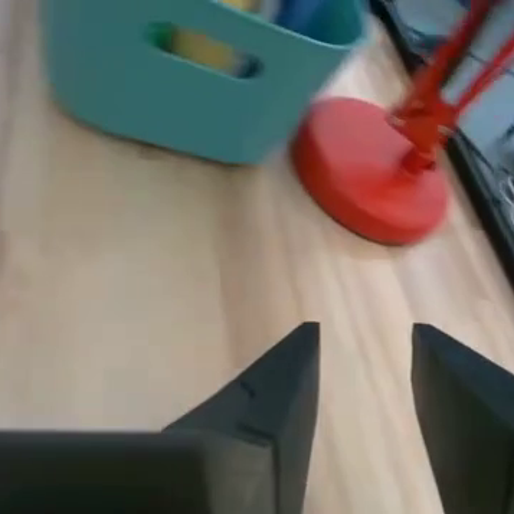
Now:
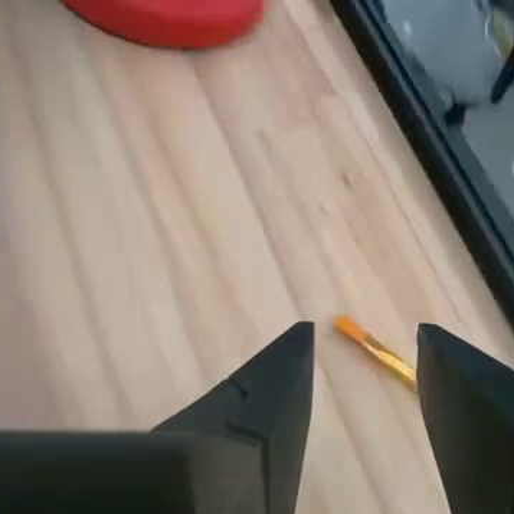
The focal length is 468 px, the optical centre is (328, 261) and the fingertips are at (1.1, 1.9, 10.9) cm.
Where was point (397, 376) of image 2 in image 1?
out of view
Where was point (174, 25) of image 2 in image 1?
[384, 225]
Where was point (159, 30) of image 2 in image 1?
[373, 228]
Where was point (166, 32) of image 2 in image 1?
[378, 229]
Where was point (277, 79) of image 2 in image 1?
[446, 276]
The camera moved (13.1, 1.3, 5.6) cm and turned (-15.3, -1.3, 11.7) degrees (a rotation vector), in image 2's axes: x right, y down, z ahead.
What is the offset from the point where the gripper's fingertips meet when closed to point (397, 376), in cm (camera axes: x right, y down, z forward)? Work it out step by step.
Match in image 1: out of view, so can't triangulate
Depth ~ 25.4 cm
Right of the camera = (x - centre x) * depth / focal length = (397 - 328) * 25.4 / 468 = 3.7 cm
Down from the camera = (y - centre y) * depth / focal length = (376 - 261) * 25.4 / 468 = 6.2 cm
From the fingertips = (right, down, depth) - fingertips = (3.7, 6.2, 25.4) - (1.1, 1.9, 10.9) = (2.6, 4.3, 14.5) cm
If I closed now, would that point be between the fingertips? no
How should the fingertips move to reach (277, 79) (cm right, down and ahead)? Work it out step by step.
Match in image 1: (446, 276)
Lens distortion: small
Without the rotation = (446, 276) rotated by (15.3, 1.3, -11.7) degrees = (449, 123)
Shift in x = 449 - 277 = 172 px
Pixels from centre = 449 - 328 = 121 px
Depth = (focal length * move right - pixels from centre * move ahead) / shift = (468 * 13.1 - 121 * 5.6) / 172 = (6130.8 - 677.6) / 172 = 5453.2 / 172 = 31.7 cm
Right of the camera = (x - centre x) * depth / focal length = (277 - 328) * 31.7 / 468 = -3.5 cm
Down from the camera = (y - centre y) * depth / focal length = (79 - 261) * 31.7 / 468 = -12.3 cm
From the fingertips = (right, down, depth) - fingertips = (-3.5, -12.3, 31.7) - (1.1, 1.9, 10.9) = (-4.6, -14.2, 20.8) cm
If I closed now, would that point be between the fingertips? no
